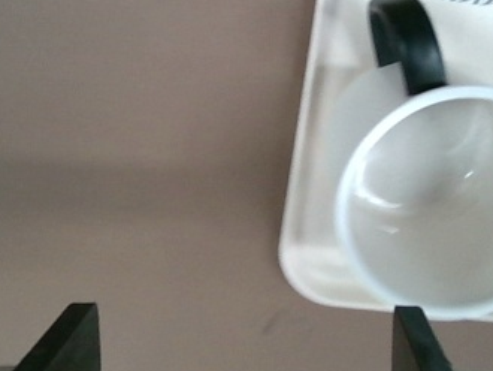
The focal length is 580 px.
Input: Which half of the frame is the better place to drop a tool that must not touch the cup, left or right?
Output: Left.
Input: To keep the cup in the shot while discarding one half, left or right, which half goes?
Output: Left.
